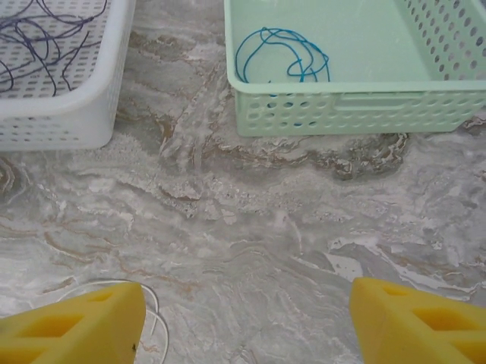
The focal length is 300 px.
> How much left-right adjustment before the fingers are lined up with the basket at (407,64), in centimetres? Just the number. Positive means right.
20.2
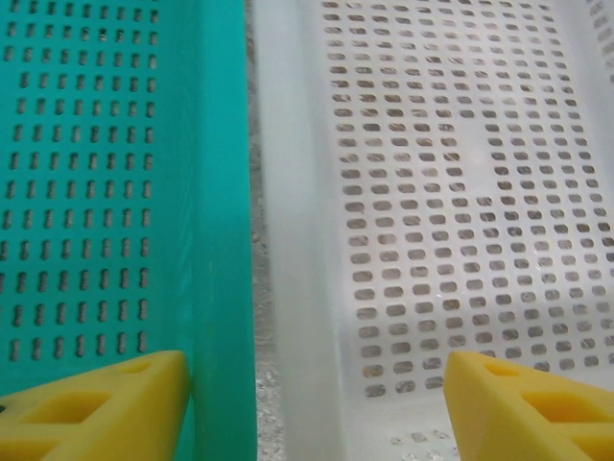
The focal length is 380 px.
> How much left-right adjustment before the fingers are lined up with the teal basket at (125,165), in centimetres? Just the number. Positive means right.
-9.6
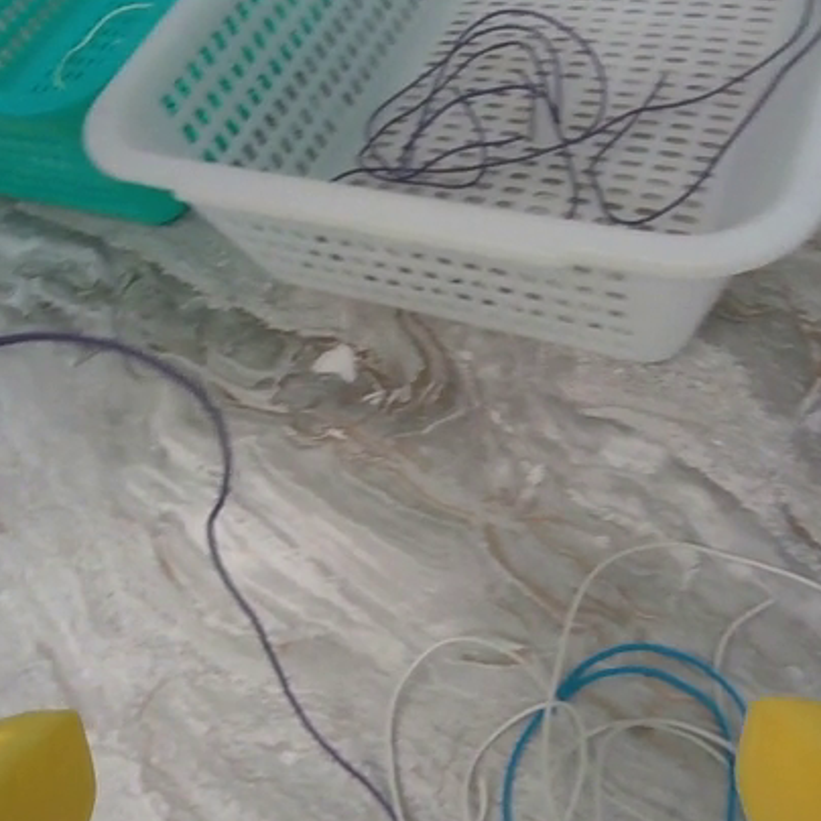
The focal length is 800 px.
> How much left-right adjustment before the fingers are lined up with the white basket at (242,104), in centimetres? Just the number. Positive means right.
-7.3
